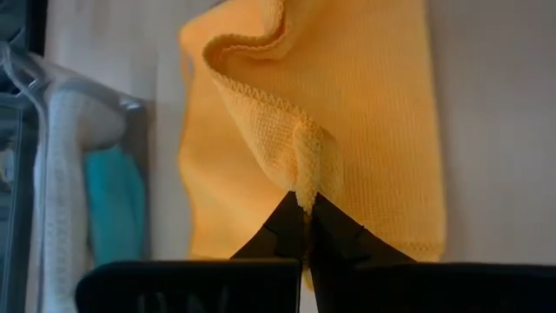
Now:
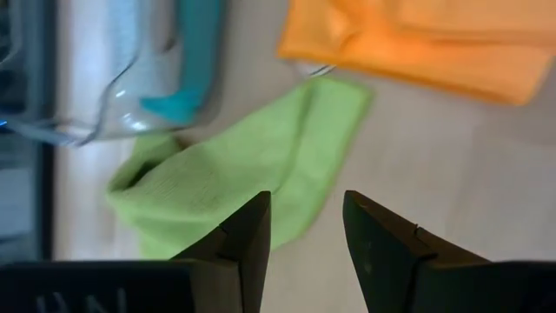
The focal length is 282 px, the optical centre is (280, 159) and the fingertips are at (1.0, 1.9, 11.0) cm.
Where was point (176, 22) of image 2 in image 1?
[88, 242]
